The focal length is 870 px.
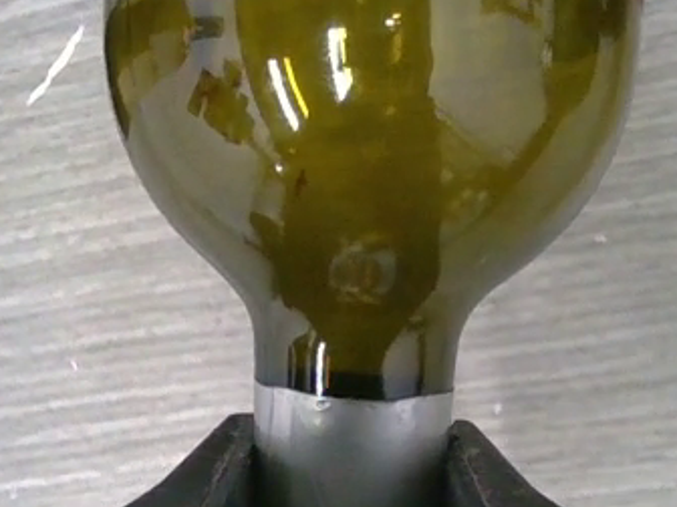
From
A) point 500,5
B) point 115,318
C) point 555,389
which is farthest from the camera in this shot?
point 115,318

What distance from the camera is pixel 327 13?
0.347 feet

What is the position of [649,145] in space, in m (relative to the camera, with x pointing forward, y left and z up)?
(0.195, -0.070, 0.024)

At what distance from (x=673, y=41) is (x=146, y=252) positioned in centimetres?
13.8

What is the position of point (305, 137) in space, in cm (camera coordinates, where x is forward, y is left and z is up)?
(10.9, 0.4, 1.4)

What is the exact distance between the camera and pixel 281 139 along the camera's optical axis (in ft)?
0.360

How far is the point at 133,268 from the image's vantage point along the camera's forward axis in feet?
0.762

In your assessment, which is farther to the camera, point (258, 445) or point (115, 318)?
point (115, 318)

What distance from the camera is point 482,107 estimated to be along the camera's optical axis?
0.352 feet

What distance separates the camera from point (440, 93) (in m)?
0.106

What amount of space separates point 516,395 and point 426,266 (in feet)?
0.326

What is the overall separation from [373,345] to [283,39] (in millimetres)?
40

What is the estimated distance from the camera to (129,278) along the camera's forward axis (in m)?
0.233

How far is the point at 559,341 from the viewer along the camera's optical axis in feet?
0.654

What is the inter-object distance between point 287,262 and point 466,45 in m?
0.035

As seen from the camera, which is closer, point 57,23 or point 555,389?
point 555,389

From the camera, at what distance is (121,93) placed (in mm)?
124

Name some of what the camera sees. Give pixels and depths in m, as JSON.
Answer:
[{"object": "green wine bottle", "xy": [365, 65], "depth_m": 0.106}]
